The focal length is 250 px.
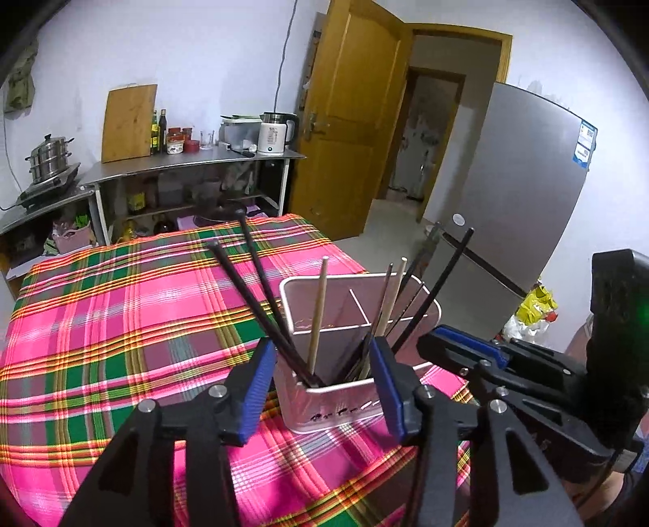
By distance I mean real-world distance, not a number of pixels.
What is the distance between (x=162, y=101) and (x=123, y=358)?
1.450 meters

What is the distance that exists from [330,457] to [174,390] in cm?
19.0

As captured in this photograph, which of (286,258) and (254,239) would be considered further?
(254,239)

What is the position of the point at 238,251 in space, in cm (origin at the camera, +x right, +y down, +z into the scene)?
(-16.5, -5.6, 48.2)

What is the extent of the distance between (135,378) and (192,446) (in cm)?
27.2

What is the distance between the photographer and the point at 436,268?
43.44 inches

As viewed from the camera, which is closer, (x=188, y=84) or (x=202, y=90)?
(x=188, y=84)

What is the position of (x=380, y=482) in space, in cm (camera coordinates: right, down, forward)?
(6.4, 21.6, 19.4)

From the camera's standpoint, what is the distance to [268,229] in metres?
0.569

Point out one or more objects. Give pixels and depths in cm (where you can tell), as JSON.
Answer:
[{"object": "kettle", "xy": [276, 138], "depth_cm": 111.5}, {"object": "pale pink divided holder", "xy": [345, 410], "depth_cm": 22.9}, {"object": "grey fridge", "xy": [519, 195], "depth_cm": 69.3}, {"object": "steamer pot", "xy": [49, 158]}, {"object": "cutting board", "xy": [128, 122]}]

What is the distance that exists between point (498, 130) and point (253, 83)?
1404 mm

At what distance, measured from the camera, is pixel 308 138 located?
1.315 m

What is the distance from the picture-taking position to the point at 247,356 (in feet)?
0.983

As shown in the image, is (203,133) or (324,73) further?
(203,133)

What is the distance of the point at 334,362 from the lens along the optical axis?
0.744ft

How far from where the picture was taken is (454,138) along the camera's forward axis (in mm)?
2157

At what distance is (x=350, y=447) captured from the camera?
0.225 metres

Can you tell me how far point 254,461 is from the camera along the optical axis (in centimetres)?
19.6
